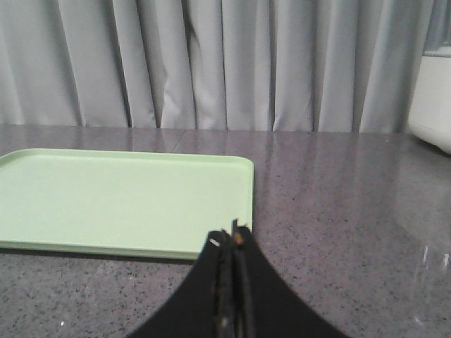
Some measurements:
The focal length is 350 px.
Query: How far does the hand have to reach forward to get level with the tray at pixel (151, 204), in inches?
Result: It's 10.3 in.
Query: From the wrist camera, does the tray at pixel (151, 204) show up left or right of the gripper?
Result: From what I can see, left.
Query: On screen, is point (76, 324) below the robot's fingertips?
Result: Yes.
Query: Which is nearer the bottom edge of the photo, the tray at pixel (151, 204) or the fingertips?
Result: The fingertips are closer to the bottom edge than the tray at pixel (151, 204).
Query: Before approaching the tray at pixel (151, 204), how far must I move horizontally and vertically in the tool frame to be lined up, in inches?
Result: Move 3.5 in to the left and 4.6 in down.
